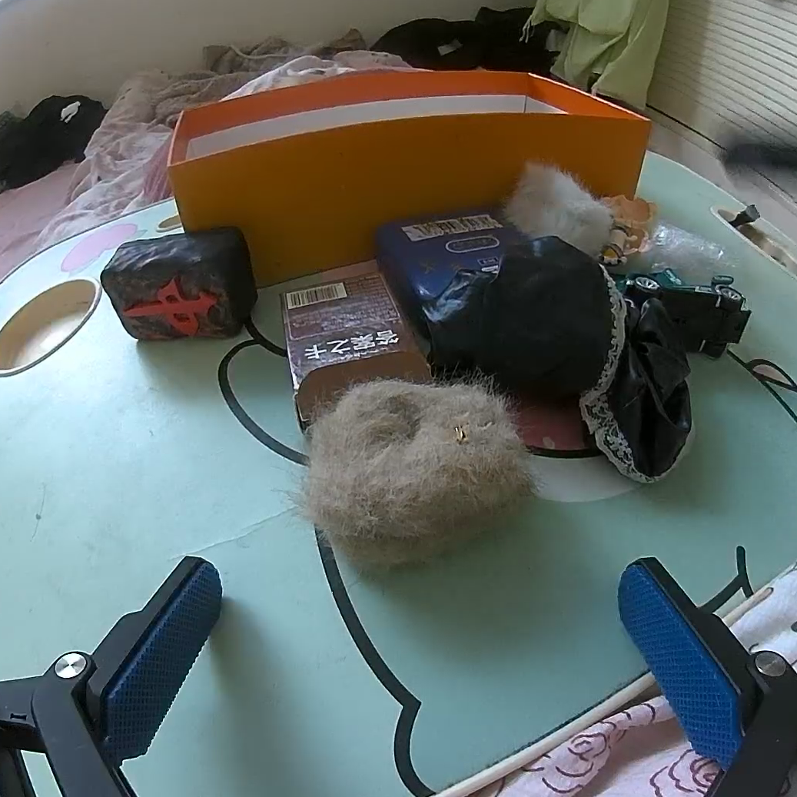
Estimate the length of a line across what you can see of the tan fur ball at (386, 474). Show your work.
Actual size ≈ 5.4 cm
Edge pixels: (309, 517), (507, 409)
Apparent size = √((507 - 309)² + (517 - 409)²) = 226 px
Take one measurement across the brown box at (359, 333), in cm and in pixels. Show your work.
Actual size ≈ 3.7 cm
Edge pixels: (288, 360), (403, 317)
Apparent size = √((403 - 288)² + (360 - 317)²) = 123 px
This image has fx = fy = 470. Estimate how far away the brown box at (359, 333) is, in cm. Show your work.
Distance from the camera = focal length × actual size / apparent size = 470 × 3.7 / 123 = 14.1 cm
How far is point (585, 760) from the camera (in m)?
0.08
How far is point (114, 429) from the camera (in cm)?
14.5
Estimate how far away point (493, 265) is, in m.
0.17
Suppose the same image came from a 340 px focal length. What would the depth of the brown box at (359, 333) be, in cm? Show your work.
Distance from the camera = focal length × actual size / apparent size = 340 × 3.7 / 123 = 10.2 cm
